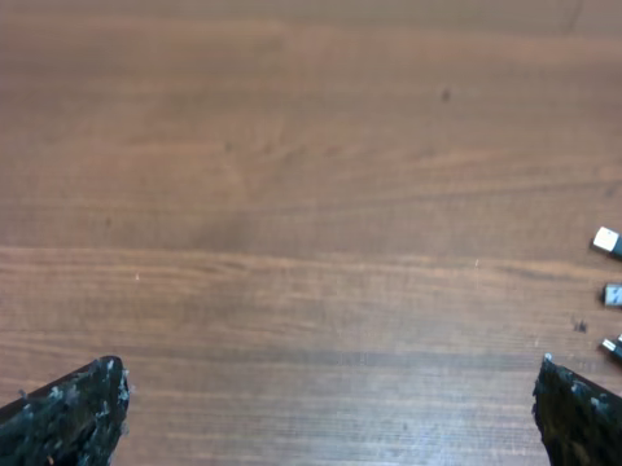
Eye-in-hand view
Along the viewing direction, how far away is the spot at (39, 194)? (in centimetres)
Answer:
34.2 cm
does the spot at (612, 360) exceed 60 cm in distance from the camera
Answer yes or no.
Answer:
No
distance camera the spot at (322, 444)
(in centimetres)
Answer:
21.8 cm
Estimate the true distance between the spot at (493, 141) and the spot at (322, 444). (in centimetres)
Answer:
30.0 cm
